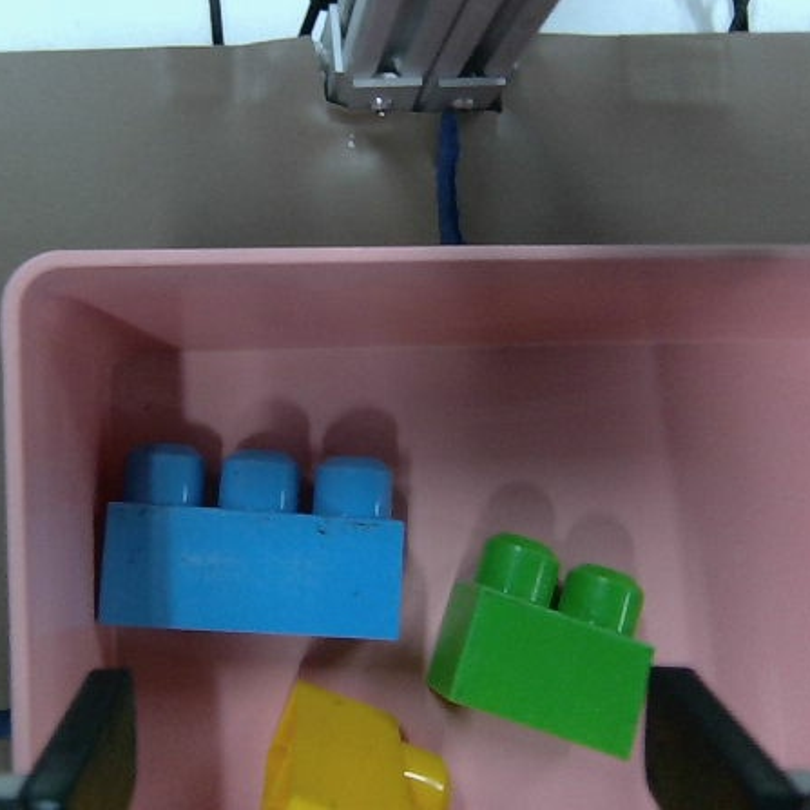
Q: Is it an upward or downward move in the gripper's image to point at the yellow block @ (339, 754)?
A: Down.
Q: In the camera's picture, would you move the gripper up or down to point at the box @ (678, 415)?
A: Up.
Q: left or right of the jaws: the yellow block @ (339, 754)
A: Left.
Q: To get my fingers lined up with the box @ (678, 415), which way and how far do I move sideways?
A: Right by 12.1 cm.
Q: How far should I advance the hand so its fingertips are level with the box @ (678, 415)?
A: Roughly 17.0 cm.
